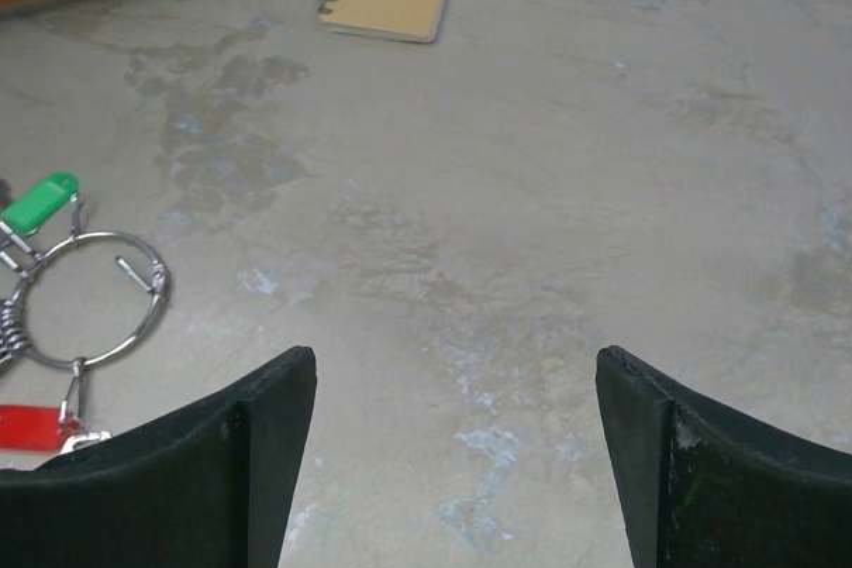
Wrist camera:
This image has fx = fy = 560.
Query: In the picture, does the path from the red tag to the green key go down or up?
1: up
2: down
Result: 1: up
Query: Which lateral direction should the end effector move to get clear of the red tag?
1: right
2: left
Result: 1: right
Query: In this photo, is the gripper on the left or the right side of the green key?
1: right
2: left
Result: 1: right
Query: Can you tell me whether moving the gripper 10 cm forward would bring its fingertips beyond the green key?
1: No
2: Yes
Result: 1: No
